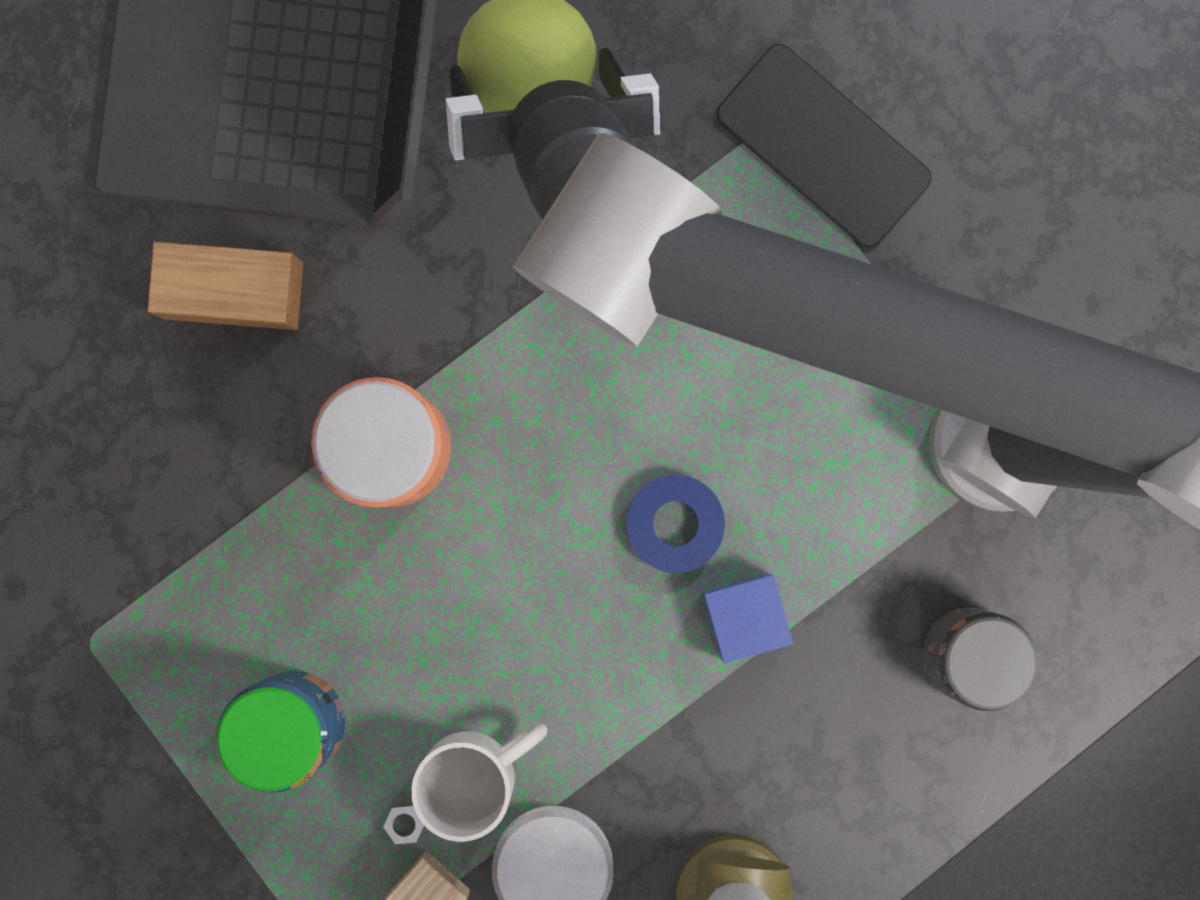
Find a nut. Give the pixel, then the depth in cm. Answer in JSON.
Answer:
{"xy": [395, 833], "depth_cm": 176.6}

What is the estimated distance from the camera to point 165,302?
5.647 ft

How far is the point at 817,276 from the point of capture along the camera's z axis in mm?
1224

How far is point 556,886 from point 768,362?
40.0 centimetres

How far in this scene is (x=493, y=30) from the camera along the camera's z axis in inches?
56.40

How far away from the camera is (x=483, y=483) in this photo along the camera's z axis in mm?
1786

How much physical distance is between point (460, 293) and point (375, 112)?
0.14 metres

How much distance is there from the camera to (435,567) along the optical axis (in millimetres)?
1784

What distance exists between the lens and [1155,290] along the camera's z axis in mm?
1791

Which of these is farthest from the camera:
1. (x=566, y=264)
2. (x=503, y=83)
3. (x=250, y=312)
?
(x=250, y=312)

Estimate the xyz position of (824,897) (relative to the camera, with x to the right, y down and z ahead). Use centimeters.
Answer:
(16.0, 31.9, 178.1)

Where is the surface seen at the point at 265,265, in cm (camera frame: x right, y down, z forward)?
(-23.1, -12.7, 172.2)

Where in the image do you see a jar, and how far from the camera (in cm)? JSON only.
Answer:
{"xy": [280, 731], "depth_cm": 163.7}

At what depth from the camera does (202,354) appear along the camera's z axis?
1.79 metres

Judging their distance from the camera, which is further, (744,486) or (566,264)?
(744,486)

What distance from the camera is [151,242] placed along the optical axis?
1792 millimetres

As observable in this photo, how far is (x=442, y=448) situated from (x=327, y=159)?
24.2 cm

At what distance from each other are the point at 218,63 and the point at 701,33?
0.35m
